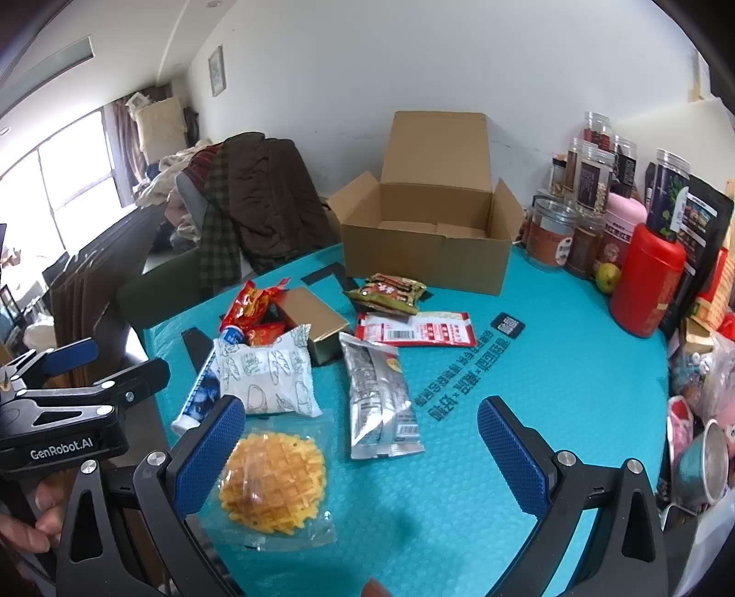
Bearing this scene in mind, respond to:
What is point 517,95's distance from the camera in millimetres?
421

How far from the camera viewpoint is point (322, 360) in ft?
0.958

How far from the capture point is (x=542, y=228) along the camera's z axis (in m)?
0.382

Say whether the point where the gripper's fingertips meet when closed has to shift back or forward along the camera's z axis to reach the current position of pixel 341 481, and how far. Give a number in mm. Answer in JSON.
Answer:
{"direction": "forward", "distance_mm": 69}

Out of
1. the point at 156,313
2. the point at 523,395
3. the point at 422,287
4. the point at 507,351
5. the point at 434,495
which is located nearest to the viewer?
the point at 434,495

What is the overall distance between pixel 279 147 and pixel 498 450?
1.049 metres

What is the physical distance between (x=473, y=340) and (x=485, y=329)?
32 millimetres

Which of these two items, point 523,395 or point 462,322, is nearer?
point 523,395

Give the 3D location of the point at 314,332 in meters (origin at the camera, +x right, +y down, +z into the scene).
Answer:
(-0.049, 0.019, 0.283)

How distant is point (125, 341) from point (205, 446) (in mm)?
1716

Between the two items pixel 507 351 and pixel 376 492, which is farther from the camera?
pixel 507 351

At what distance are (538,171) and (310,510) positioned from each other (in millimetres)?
722

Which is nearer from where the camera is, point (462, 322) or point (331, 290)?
point (462, 322)

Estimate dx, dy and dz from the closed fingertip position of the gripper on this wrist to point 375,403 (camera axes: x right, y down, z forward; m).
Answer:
(0.009, 0.035, 0.088)

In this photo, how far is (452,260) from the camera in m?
0.353

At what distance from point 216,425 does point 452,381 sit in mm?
234

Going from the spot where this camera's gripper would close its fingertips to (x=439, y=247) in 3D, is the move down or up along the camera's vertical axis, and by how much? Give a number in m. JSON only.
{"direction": "up", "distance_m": 0.121}

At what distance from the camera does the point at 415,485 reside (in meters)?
0.192

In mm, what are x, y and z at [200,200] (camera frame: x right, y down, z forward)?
(-501, -349, 719)

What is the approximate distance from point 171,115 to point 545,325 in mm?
3213

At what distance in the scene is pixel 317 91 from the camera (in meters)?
0.831

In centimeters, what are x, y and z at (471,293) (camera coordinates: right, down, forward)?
(15.3, -2.8, 37.8)

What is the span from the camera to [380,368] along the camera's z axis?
24.8cm

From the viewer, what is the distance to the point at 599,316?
320 millimetres

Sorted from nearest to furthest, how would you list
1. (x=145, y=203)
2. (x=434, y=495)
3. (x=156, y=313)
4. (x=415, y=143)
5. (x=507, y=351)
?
(x=434, y=495) < (x=507, y=351) < (x=415, y=143) < (x=156, y=313) < (x=145, y=203)

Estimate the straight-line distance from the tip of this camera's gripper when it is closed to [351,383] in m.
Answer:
0.112

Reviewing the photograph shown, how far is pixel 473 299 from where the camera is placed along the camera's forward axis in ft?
1.206
